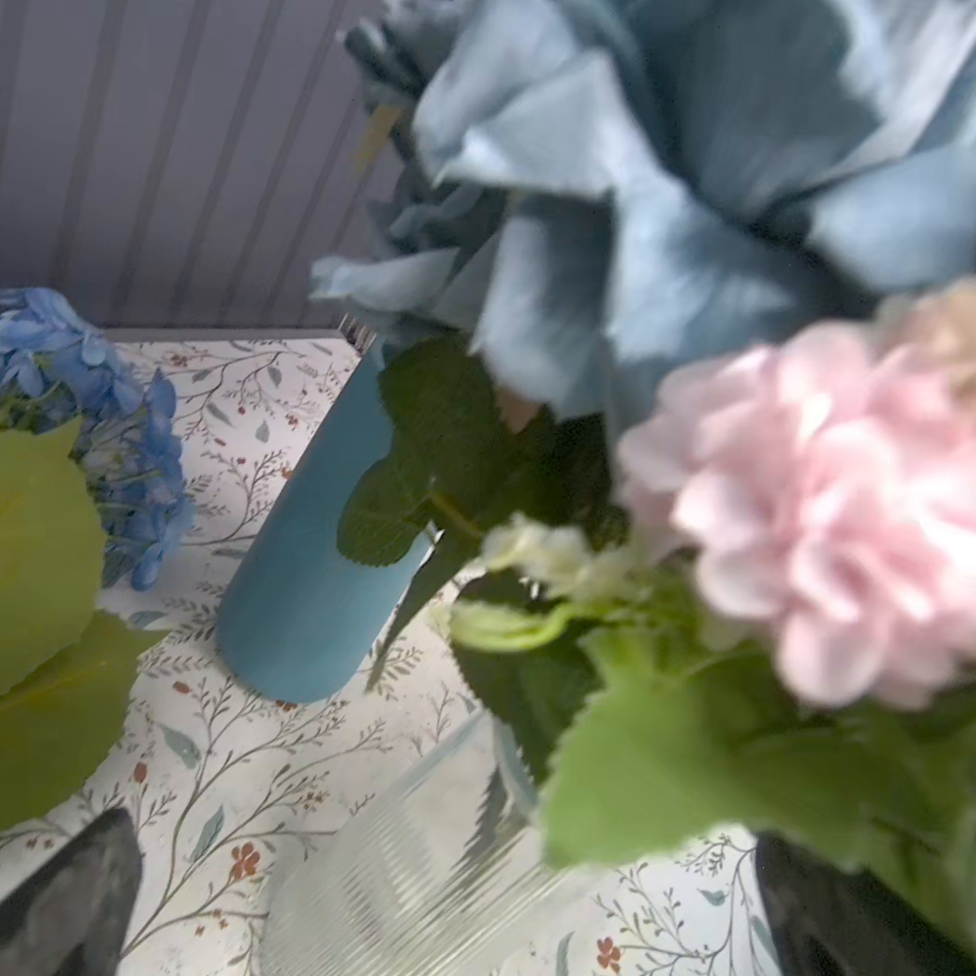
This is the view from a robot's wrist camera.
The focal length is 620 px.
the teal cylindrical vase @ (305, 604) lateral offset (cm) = 7.3 left
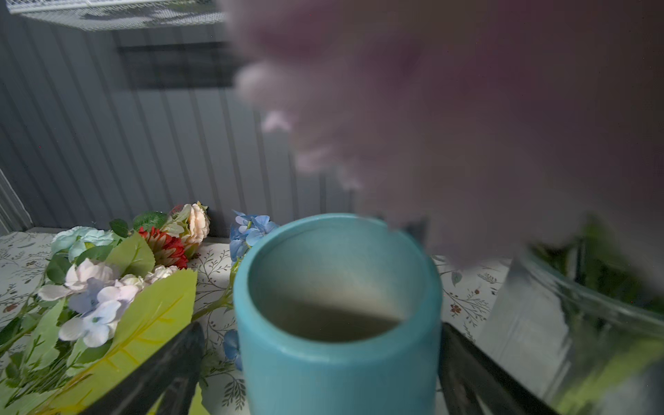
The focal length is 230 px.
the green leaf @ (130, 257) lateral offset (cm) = 25.4 left
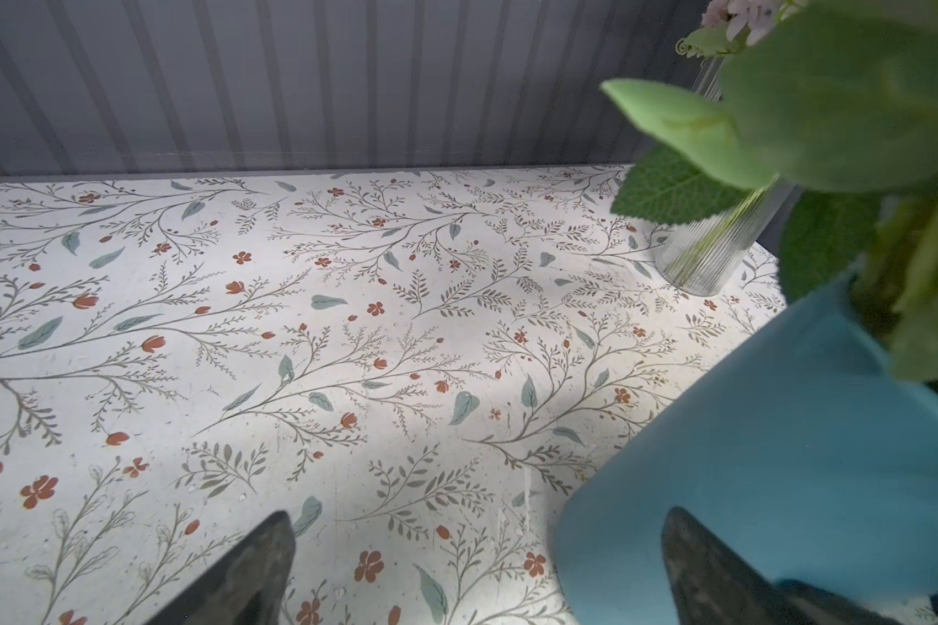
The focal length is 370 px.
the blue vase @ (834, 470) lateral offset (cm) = 9.7 right
